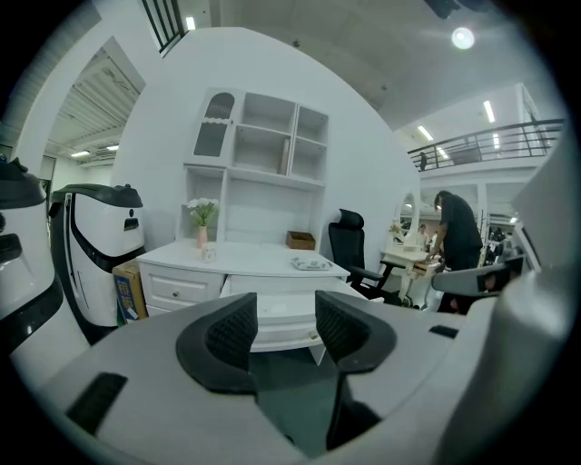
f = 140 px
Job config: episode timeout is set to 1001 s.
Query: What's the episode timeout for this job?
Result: The episode timeout is 1001 s.
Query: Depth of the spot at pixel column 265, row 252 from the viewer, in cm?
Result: 84.0
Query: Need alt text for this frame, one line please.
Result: Fisheye wrist-camera view of a white desk and hutch in a bright indoor space, with black gripper jaws in front.
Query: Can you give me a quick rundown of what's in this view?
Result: A white desk with a hutch of mostly empty shelves stands against a white wall, with flowers in a vase and a brown box on top. A black office chair is to its right, and a person in dark clothes is leaning over a table further back. Large white and black machines stand on the left, and the dark gripper jaws are in the foreground.
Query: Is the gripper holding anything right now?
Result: No, the jaws are open with nothing between them.
